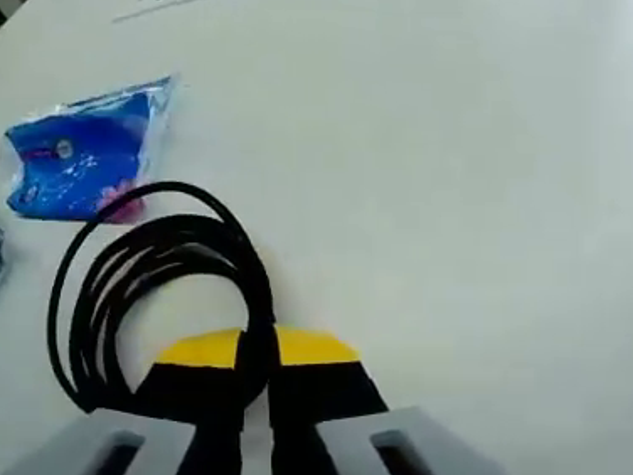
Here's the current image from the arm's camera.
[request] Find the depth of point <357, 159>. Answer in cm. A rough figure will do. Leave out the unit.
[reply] 18
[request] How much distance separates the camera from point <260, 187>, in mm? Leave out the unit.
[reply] 178
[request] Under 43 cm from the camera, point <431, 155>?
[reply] yes
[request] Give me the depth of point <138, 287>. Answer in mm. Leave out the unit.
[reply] 155
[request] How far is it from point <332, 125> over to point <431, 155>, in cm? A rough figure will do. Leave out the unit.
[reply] 6
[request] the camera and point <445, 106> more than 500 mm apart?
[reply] no
